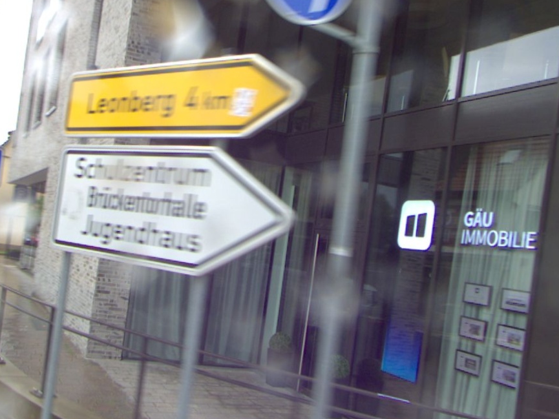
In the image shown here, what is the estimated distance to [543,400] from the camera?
21.2ft

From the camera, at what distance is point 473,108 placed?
786cm

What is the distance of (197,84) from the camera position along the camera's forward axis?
342cm

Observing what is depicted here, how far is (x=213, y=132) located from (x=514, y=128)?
484cm

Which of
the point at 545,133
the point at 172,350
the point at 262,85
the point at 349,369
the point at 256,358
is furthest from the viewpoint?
the point at 256,358

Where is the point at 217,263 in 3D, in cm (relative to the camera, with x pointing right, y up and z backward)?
(-32, -27, -323)

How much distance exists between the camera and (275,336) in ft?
37.4

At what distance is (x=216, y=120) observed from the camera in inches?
131

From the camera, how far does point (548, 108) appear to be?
701 centimetres

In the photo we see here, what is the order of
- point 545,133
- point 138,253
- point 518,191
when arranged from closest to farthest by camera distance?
point 138,253
point 545,133
point 518,191

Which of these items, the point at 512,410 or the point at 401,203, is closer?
the point at 512,410

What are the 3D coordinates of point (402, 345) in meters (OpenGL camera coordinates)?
(2.22, -2.46, -12.49)

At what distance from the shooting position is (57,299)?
1283cm

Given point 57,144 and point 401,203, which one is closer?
point 401,203

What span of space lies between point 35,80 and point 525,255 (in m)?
20.9

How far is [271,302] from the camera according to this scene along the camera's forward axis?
11.4m

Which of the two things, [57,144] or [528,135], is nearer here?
[528,135]

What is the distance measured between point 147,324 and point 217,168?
25.1 ft

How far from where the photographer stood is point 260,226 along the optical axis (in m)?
3.10

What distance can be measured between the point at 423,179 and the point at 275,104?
9.88 meters

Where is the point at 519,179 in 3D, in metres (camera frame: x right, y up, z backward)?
(2.51, 0.30, -7.52)

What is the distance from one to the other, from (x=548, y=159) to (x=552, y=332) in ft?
5.90

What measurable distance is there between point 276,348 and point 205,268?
7.02 meters
